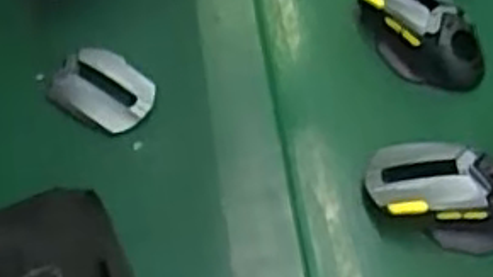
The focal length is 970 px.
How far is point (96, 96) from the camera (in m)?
0.741
